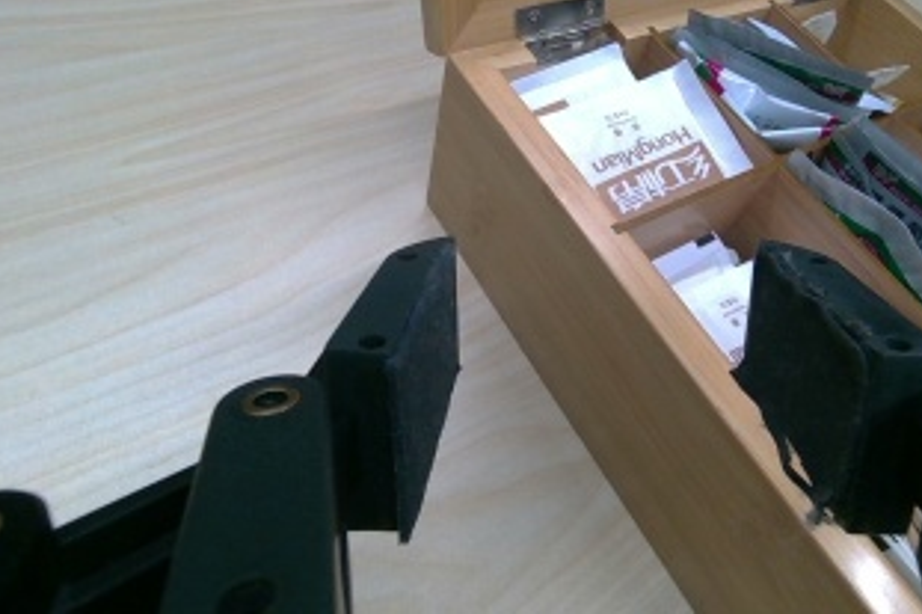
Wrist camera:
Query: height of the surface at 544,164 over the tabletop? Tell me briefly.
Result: It's 7.4cm up.
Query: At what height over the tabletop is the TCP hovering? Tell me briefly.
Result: The drop is 11.4cm.
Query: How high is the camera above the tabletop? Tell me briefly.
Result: The camera is at 20.6cm.
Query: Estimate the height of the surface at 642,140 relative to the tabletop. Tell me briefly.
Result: Its height is 6.6cm.
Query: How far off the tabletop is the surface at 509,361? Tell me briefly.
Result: It's 0.0cm up.
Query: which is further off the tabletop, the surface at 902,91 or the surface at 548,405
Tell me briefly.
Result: It's the surface at 902,91.
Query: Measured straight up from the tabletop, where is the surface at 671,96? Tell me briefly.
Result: Its height is 7.0cm.
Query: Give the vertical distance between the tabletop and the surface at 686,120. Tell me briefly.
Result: Its height is 6.8cm.
